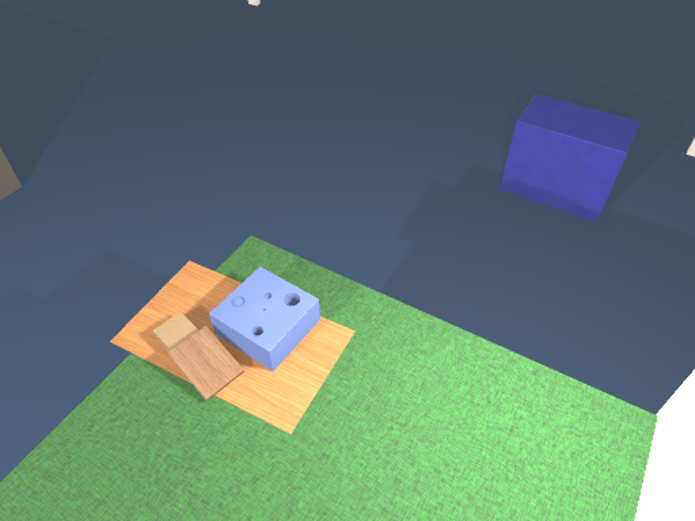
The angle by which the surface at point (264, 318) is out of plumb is 90°.
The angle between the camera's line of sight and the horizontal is 47°.
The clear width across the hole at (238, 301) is 1.1 inches.
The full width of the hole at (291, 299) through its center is 1.3 inches.
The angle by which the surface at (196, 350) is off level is 16°.
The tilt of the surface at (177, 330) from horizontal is 0°.
